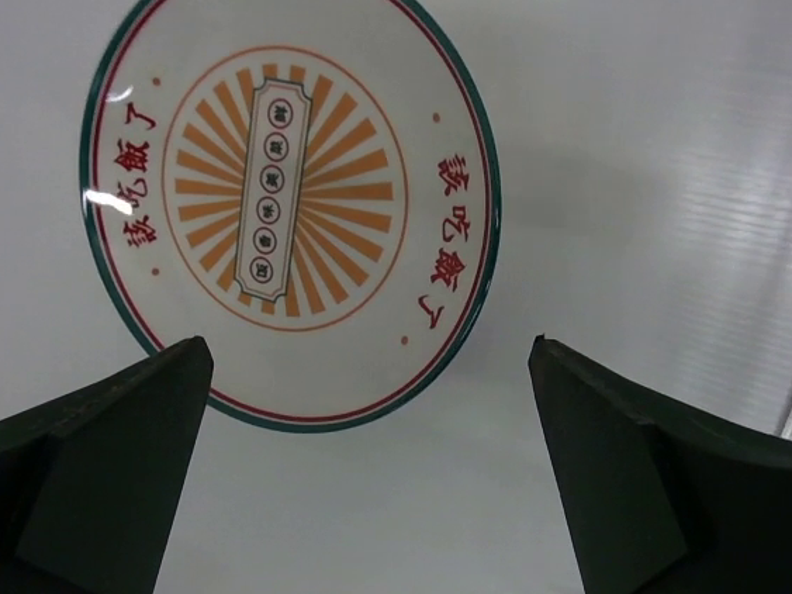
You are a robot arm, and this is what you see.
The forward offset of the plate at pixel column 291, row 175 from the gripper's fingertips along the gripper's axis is 4.2 in.
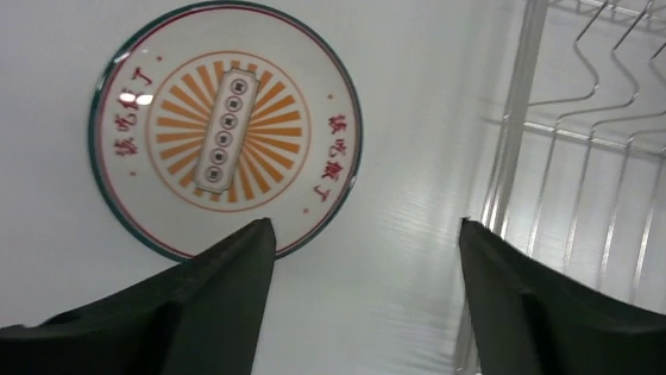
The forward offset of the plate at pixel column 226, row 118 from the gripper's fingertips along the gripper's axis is 7.1 in.
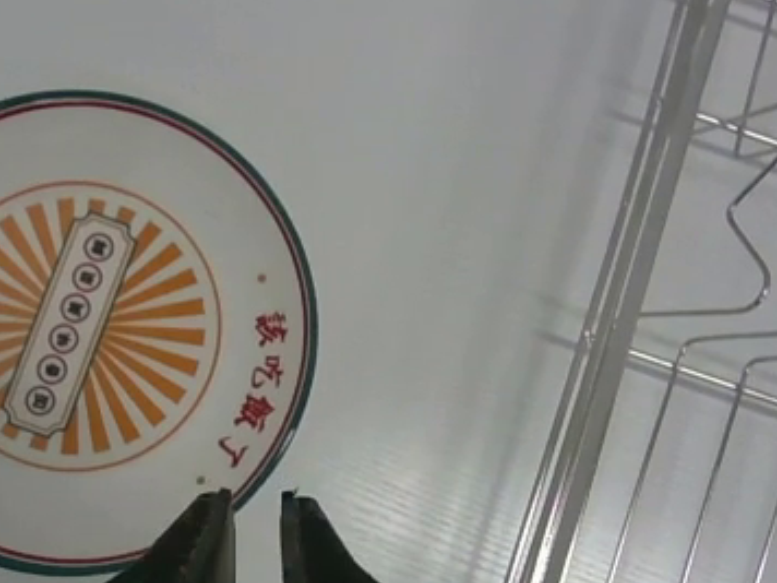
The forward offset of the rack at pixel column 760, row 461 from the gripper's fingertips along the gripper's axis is 5.4 in.
